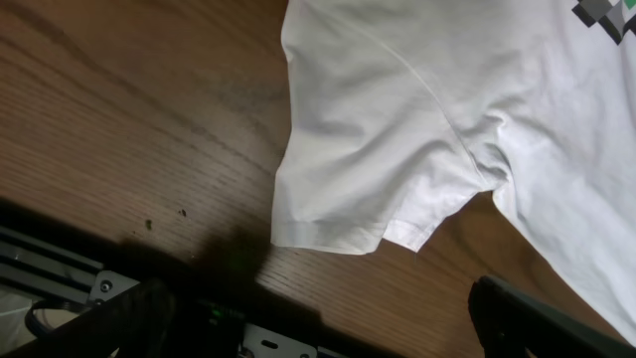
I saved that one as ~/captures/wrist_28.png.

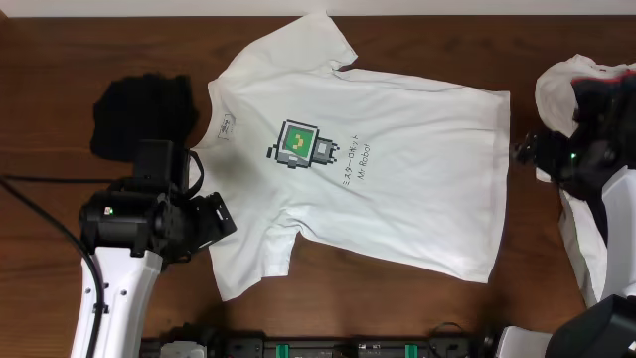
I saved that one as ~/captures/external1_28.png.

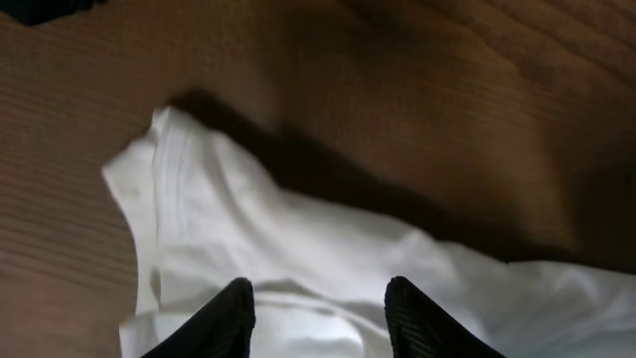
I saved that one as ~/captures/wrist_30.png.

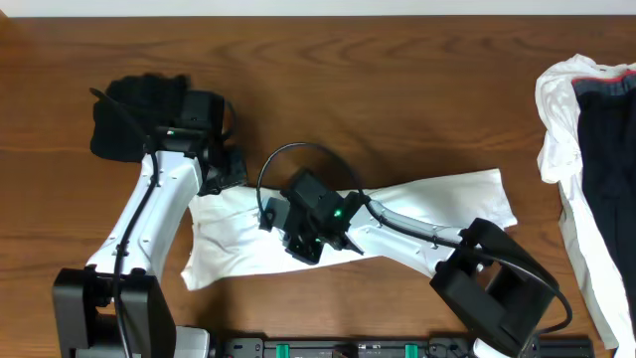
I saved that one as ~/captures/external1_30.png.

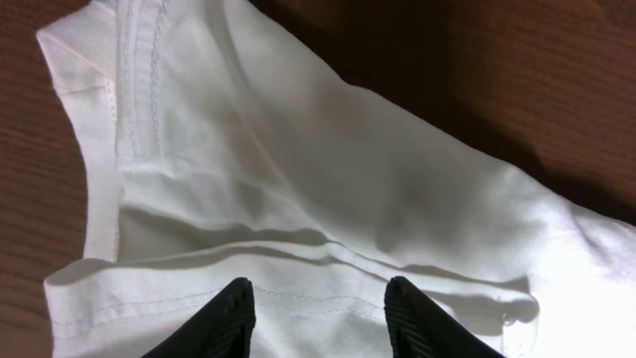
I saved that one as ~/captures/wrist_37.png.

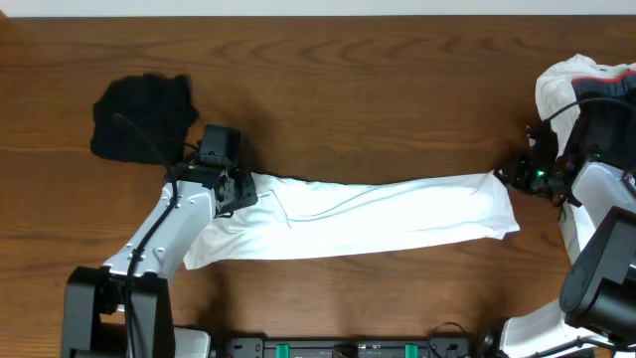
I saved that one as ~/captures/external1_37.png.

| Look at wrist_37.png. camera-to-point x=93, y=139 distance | 118 mm |
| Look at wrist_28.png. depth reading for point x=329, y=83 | 249 mm |
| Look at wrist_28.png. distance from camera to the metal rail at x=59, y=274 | 274 mm |
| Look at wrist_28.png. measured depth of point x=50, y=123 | 245 mm |
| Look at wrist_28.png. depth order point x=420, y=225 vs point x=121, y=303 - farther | Point x=420, y=225 |
